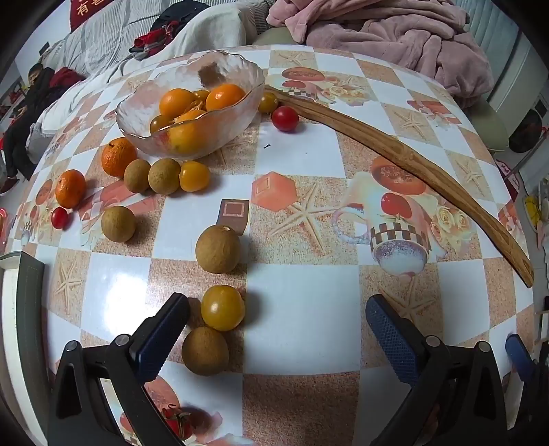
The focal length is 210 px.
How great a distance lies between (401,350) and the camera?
0.064m

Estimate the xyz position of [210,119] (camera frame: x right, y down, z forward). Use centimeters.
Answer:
(-4.0, -6.8, 10.8)

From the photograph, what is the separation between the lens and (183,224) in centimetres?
13.0

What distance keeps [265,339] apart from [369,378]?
0.066 meters

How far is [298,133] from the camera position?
16.3 cm

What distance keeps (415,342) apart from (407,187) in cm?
12.5

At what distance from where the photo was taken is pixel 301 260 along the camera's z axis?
121 mm

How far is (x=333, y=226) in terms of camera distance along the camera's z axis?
0.130 metres

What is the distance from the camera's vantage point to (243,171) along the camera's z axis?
146mm

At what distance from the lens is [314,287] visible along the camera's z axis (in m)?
0.115

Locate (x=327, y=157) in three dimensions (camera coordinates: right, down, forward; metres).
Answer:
(0.039, -0.059, 0.152)

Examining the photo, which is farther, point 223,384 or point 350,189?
point 350,189

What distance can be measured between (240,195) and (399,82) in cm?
29.7

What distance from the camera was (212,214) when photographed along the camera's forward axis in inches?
5.24

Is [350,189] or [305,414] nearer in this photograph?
[305,414]

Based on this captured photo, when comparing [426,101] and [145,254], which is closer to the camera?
[145,254]

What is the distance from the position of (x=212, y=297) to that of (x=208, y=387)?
0.056 m

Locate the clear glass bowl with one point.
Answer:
(240, 113)
